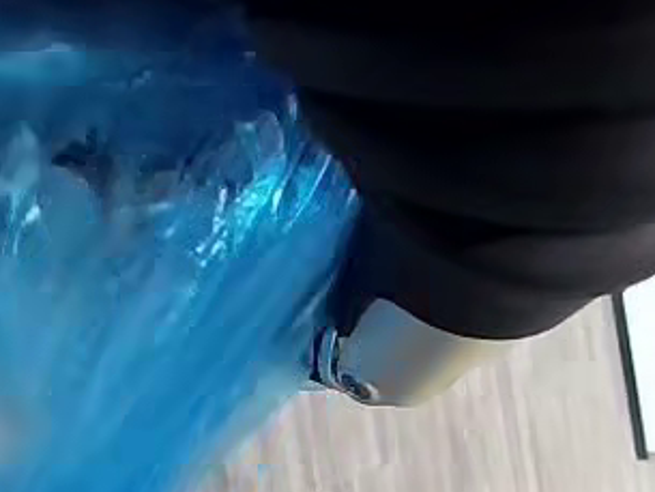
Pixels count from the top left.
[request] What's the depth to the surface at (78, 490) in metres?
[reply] It's roughly 0.145 m from the lens.
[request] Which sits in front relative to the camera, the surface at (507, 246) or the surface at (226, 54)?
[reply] The surface at (507, 246), I think.
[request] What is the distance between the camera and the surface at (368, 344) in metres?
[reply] The camera is 0.121 m from the surface at (368, 344).
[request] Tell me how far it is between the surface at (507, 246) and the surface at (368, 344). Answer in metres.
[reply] Just about 0.042 m.
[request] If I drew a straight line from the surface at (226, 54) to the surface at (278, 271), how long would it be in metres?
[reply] About 0.040 m.
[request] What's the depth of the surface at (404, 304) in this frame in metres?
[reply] Its depth is about 0.108 m.
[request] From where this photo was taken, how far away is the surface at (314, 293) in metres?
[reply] About 0.125 m from the camera.
